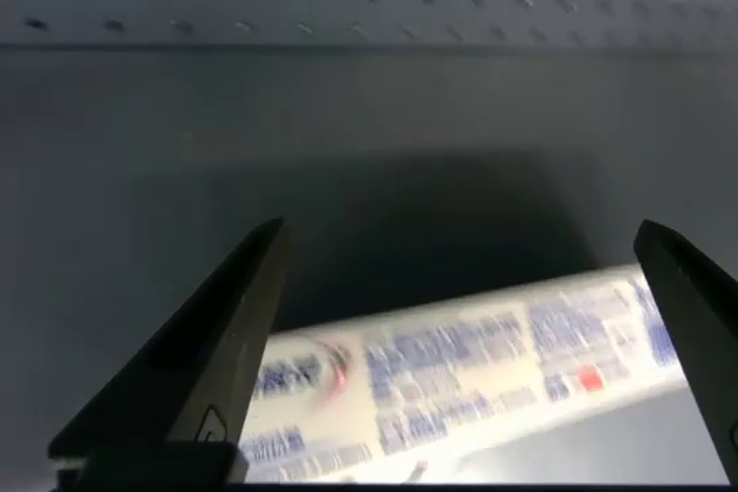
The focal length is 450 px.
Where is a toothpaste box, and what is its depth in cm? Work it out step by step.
Pixel: (398, 390)
Edges: (441, 304), (470, 452)
Span in the image = sqrt((470 - 441)^2 + (452 - 304)^2) = 151 px
Actual span ≈ 4.7 cm
Depth = focal length * actual span / span in the image = 450 * 4.7 / 151 = 14.0 cm
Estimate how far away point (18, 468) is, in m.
0.153
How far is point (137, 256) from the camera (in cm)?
17.9
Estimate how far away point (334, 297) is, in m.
0.199
